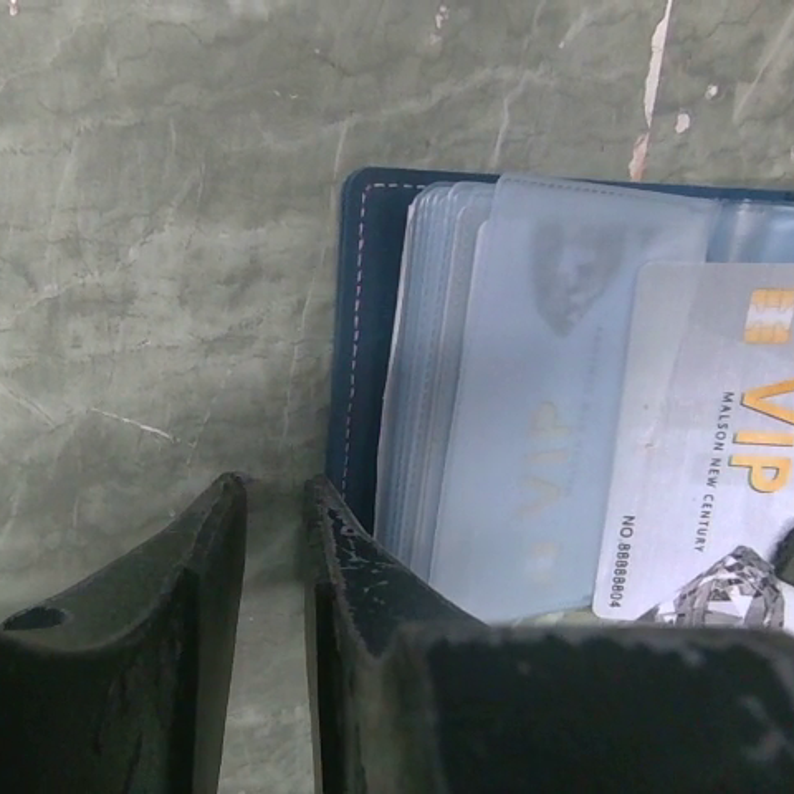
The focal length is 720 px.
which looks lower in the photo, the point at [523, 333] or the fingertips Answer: the fingertips
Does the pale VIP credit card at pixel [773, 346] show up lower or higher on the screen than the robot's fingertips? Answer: higher
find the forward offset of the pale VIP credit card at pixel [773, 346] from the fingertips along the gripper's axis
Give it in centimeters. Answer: 2.1 centimeters
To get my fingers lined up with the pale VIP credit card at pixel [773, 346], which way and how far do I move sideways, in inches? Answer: 4.1 inches to the right
